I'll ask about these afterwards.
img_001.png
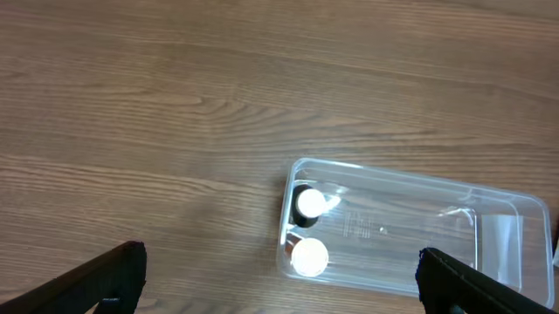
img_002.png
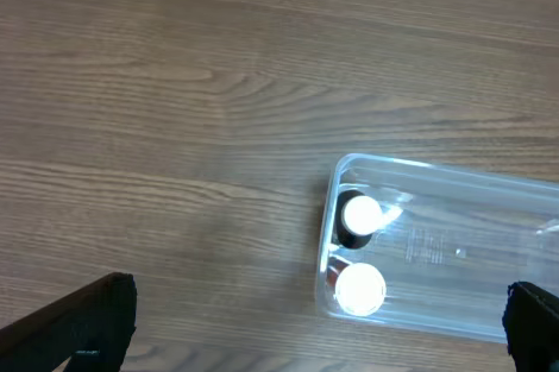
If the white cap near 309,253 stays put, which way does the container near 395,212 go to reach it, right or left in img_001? left
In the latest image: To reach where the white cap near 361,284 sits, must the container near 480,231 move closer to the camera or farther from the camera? closer
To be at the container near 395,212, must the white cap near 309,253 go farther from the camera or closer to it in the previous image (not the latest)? farther
